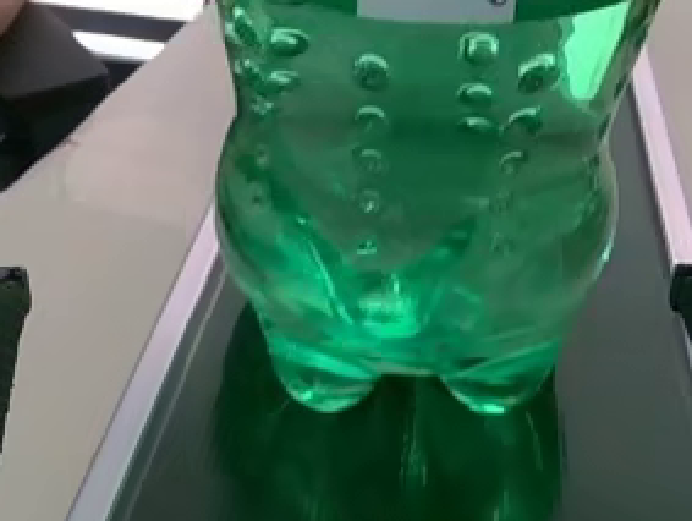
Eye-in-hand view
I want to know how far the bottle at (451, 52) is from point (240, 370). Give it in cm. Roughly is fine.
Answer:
7 cm
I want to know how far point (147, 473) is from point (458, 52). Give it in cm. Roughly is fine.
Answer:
8 cm
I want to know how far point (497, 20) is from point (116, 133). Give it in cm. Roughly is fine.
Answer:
28 cm
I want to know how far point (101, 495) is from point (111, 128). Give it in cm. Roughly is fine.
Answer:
25 cm
